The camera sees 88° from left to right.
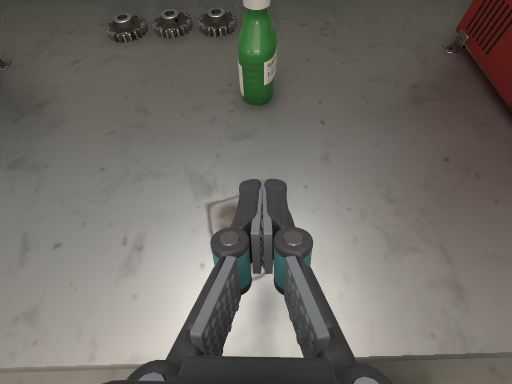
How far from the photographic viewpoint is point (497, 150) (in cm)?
33.4

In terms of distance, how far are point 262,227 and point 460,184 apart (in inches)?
12.31

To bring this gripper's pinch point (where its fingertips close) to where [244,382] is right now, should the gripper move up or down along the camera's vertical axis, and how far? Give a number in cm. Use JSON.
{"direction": "down", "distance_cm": 2.7}

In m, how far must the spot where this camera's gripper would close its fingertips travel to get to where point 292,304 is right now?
0.054

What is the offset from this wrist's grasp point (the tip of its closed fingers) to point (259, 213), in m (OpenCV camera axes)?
(-0.002, -0.001, -0.021)

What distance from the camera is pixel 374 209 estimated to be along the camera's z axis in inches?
11.70

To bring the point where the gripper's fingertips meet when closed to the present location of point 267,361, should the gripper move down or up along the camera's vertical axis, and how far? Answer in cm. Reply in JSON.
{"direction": "down", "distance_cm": 2.6}

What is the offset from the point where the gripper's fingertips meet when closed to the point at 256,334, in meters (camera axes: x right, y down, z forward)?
(-0.003, 0.118, 0.102)

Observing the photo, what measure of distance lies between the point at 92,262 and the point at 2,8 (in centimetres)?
63.3

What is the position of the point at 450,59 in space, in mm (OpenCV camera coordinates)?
(316, -215, 427)

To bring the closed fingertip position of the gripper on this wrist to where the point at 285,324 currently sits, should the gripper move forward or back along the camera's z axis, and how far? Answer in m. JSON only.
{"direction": "forward", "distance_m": 0.106}

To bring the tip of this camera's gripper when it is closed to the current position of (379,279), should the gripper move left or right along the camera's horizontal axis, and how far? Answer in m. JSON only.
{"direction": "right", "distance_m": 0.118}

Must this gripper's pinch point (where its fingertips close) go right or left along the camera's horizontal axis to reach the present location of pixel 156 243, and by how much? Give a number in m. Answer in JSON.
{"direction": "left", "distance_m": 0.111}

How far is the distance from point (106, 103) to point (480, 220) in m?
0.508

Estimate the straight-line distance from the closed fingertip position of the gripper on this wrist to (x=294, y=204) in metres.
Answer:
0.171

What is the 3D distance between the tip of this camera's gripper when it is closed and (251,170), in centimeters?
19.5

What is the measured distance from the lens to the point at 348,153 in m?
0.337

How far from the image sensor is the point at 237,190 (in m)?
0.314

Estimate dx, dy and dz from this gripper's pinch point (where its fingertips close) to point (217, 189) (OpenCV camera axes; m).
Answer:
(-0.050, -0.013, 0.179)

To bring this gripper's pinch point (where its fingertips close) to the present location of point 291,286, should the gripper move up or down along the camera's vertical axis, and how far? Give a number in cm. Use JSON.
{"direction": "down", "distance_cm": 2.1}
